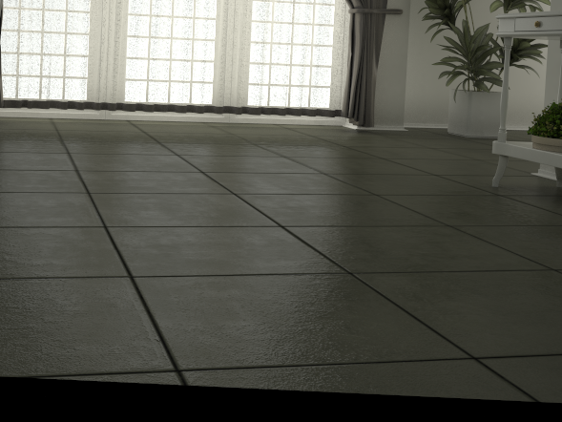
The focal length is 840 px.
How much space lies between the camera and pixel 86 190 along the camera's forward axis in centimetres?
329

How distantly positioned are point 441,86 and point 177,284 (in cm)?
562

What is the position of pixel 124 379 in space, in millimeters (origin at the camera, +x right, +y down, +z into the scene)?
(-271, 289, 1488)

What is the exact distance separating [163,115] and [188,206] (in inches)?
142

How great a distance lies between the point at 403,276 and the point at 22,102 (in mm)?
4359

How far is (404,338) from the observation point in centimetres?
181

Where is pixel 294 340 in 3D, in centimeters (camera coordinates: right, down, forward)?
(2, 26, 175)

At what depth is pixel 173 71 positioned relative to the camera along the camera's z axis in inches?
246

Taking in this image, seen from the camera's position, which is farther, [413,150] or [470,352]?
[413,150]

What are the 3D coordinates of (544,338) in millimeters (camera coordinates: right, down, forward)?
(550, 262, 1883)

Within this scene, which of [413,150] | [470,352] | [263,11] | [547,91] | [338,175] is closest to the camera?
[470,352]

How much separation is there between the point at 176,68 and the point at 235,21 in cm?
58

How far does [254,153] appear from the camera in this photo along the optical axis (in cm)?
483

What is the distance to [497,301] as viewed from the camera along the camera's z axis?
84.2 inches

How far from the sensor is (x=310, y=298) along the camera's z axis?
2.05 m

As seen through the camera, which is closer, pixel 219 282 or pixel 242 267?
pixel 219 282

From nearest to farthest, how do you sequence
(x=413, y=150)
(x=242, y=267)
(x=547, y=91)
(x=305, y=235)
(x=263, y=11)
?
(x=242, y=267) < (x=305, y=235) < (x=547, y=91) < (x=413, y=150) < (x=263, y=11)

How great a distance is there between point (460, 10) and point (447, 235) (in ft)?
15.8

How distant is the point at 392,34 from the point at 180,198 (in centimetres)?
398

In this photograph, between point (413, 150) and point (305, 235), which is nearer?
point (305, 235)

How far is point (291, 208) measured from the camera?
3.18 metres

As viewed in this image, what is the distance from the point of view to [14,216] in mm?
2735

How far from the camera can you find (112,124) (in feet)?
19.9
